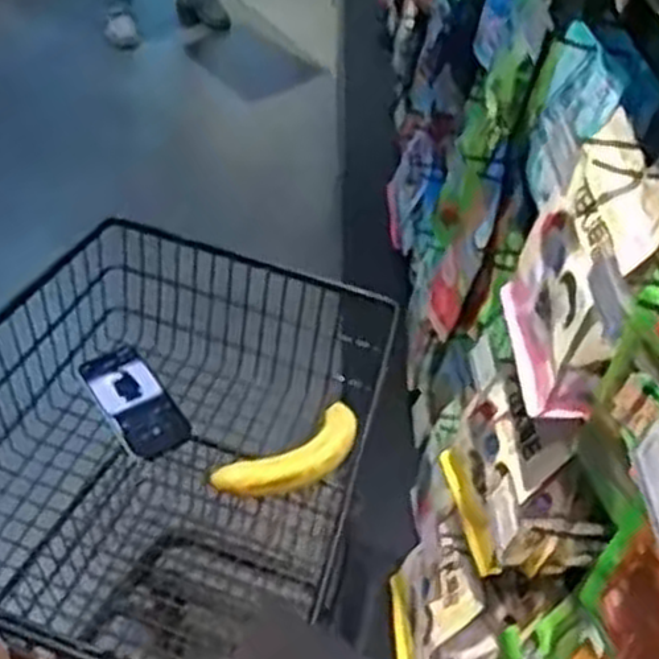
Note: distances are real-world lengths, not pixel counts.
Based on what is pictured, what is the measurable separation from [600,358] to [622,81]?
13.27 inches

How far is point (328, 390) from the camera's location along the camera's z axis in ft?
3.864

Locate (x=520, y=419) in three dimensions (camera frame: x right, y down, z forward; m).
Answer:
(0.219, 0.103, 1.160)

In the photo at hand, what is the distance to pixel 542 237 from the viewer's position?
3.393 ft

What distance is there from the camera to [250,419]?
1177 mm

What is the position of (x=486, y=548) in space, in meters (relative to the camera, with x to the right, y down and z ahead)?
(0.189, 0.265, 1.218)

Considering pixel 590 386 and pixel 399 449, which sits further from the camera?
pixel 399 449

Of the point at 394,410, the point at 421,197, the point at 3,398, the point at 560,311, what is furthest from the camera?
the point at 421,197

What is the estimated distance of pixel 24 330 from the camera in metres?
1.036

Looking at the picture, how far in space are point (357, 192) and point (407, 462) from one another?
97.0 cm

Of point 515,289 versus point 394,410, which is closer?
point 515,289

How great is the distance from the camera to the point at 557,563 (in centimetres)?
121.5

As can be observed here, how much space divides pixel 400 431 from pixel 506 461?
474 mm

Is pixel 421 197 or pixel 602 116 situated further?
pixel 421 197

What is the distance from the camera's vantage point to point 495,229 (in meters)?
1.382

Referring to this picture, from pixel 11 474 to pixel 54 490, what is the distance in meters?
0.051

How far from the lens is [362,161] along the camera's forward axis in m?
2.477

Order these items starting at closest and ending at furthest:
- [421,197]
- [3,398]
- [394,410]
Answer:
[3,398] < [394,410] < [421,197]

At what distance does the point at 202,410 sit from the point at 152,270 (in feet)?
0.575

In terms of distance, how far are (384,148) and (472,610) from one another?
1.399 m

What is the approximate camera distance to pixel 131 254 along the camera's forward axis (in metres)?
1.161

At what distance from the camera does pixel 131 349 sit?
1.222 meters

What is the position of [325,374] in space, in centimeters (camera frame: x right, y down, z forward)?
(-0.5, 5.3, 117.2)
